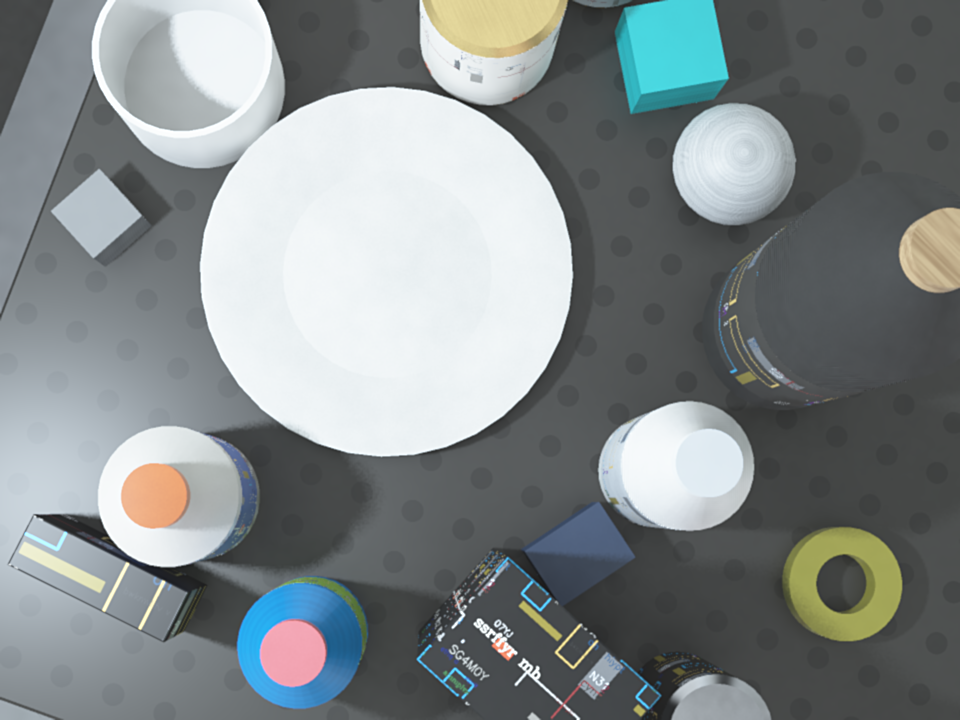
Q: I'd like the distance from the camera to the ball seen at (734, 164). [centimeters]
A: It's 90.0 centimeters away.
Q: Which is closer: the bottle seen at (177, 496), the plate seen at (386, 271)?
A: the bottle
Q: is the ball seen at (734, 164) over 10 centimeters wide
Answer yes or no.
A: no
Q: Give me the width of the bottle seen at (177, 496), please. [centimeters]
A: I'd say 6.6 centimeters.
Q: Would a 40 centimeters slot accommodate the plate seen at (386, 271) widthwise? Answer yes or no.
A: yes
